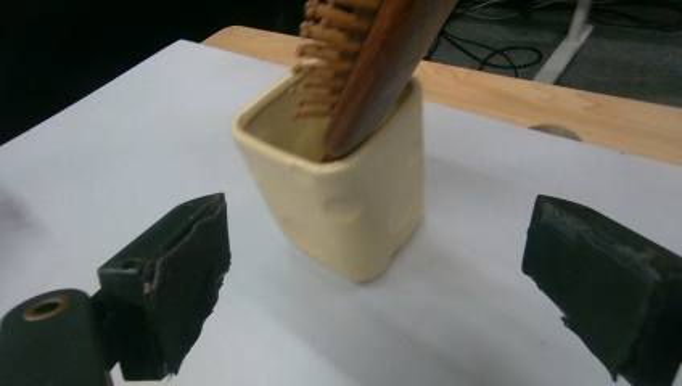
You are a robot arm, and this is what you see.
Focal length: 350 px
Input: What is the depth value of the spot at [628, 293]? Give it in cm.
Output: 6.4cm from the camera.
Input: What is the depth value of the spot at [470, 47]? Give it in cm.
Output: 149.9cm from the camera.
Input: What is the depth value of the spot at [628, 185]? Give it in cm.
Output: 23.9cm from the camera.
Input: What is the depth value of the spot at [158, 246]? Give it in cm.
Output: 6.6cm from the camera.
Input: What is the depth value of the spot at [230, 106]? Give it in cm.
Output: 40.0cm from the camera.
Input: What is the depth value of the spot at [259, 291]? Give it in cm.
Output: 23.8cm from the camera.
